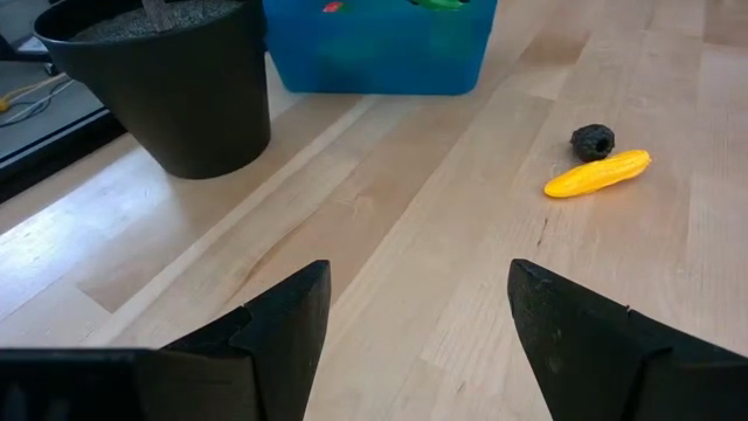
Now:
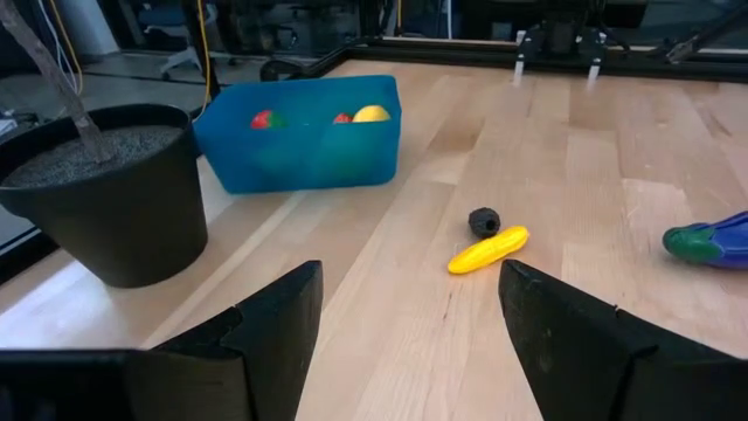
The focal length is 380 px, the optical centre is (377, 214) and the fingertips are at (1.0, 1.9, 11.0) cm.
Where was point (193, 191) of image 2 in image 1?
[257, 78]
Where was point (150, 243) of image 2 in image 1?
[211, 130]
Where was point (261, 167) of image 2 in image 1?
[328, 63]
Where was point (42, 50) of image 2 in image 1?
out of view
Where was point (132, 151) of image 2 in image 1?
[194, 23]
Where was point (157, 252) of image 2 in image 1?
[218, 141]
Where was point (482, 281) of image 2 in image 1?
[586, 208]
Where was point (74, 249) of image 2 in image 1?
[133, 127]
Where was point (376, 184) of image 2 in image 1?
[457, 94]
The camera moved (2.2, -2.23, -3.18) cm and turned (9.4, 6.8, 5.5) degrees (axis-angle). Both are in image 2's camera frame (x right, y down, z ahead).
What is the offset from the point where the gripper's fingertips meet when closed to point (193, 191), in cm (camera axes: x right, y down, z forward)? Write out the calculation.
Match in image 1: (257, 78)
Lens distortion: small
With the camera's turn undone = (257, 78) rotated by (-9.4, -6.8, -5.5) degrees = (202, 154)
Shift in y = 154 - 191 = -37 px
Pixels from centre = 154 - 214 = -60 px
Depth = (focal length × move down - pixels from centre × move ahead) / shift = (380 × (-2.23) - (-60) × (-3.18)) / (-37) = (-847.4 - 190.8) / (-37) = -1038.2 / (-37) = 28.1 cm
Right of the camera = (x - centre x) × depth / focal length = (193 - 377) × 28.1 / 380 = -13.6 cm
Down from the camera = (y - centre y) × depth / focal length = (191 - 214) × 28.1 / 380 = -1.7 cm
Offset = (right, down, depth) - fingertips = (-13.6, -1.7, 28.1) - (1.0, 1.9, 11.0) = (-14.6, -3.6, 17.1) cm
Would the fingertips close on that exact spot? no
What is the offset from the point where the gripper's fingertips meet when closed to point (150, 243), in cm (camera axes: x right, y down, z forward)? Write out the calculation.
Match in image 1: (211, 130)
Lens distortion: small
With the camera's turn undone = (211, 130) rotated by (-9.4, -6.8, -5.5) degrees = (153, 209)
Shift in y = 209 - 243 = -34 px
Pixels from centre = 209 - 214 = -5 px
Depth = (focal length × move down - pixels from centre × move ahead) / shift = (380 × (-2.23) - (-5) × (-3.18)) / (-34) = (-847.4 - 15.9) / (-34) = -863.3 / (-34) = 25.4 cm
Right of the camera ≈ -15.4 cm
Down from the camera ≈ 2.0 cm
Offset = (right, down, depth) - fingertips = (-15.4, 2.0, 25.4) - (1.0, 1.9, 11.0) = (-16.4, 0.1, 14.4) cm
Would the fingertips close on that exact spot? no
